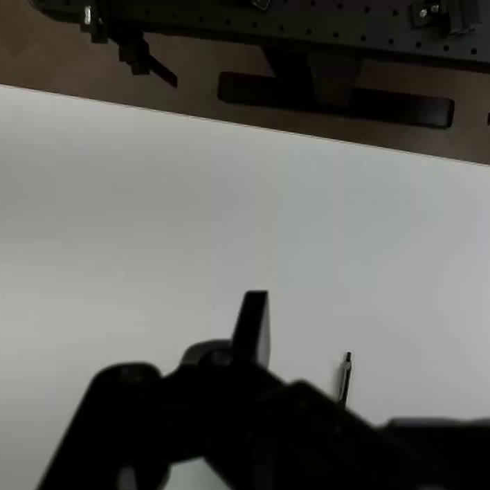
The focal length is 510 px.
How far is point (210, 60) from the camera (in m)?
1.45
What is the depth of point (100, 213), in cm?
62.8
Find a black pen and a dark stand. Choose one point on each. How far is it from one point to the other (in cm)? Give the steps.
Black pen: at (346, 364), depth: about 63.6 cm
Dark stand: at (333, 97), depth: about 119.7 cm
Difference across the image: about 50.4 cm
Depth difference = 119.7 - 63.6 = 56.1 cm
Straight-line distance = sqrt(difference across the image^2 + depth difference^2) = sqrt(50.4^2 + 56.1^2) = 75.4 cm
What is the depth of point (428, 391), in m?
0.64
